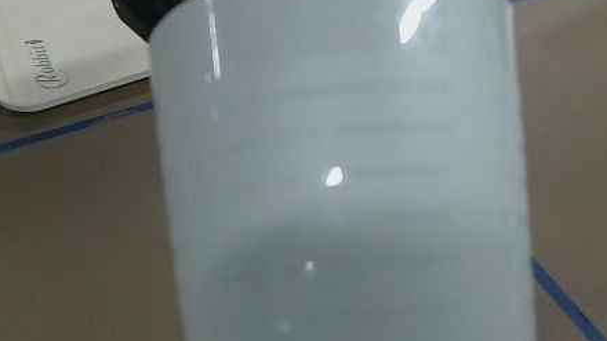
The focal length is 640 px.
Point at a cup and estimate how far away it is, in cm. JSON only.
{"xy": [337, 100], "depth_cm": 11.9}
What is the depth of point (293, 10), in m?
0.133
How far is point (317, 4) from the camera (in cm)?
13.3
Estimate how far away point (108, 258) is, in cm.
42.7
